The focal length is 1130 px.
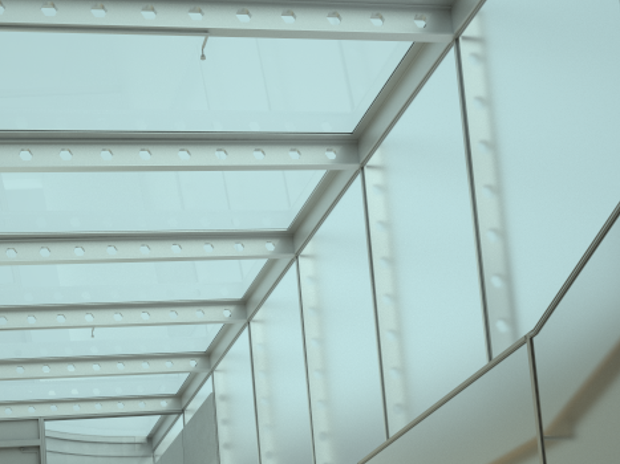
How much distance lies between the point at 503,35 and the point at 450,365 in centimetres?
199

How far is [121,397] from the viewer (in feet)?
50.3

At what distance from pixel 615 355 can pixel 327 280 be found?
7085 millimetres

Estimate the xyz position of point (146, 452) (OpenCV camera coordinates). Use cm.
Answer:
(-219, 283, 1517)

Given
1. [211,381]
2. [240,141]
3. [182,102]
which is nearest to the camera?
[182,102]

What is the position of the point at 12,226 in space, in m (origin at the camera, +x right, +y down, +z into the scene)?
(-2.56, -0.06, 10.19)

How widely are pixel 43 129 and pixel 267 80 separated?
5.44 ft

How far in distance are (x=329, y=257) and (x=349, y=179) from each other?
74 centimetres

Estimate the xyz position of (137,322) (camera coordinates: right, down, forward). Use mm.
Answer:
(-1810, 904, 12232)

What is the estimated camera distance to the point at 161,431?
1537 cm

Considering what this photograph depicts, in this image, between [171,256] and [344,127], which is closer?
[344,127]

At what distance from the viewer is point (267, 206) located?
10.7 m

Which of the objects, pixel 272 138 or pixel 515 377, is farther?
pixel 272 138

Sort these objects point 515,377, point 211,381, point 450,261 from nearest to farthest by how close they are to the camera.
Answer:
1. point 515,377
2. point 450,261
3. point 211,381

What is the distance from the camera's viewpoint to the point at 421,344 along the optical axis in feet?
27.4

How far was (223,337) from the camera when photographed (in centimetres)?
1358

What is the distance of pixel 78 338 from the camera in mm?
13030

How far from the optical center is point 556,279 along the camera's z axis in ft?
22.0

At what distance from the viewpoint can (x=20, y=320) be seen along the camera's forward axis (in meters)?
11.9

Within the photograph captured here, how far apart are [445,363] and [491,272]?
0.81 meters

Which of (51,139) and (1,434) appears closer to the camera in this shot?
(51,139)

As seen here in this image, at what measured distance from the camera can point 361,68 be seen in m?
8.88

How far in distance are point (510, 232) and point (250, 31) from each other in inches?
80.6
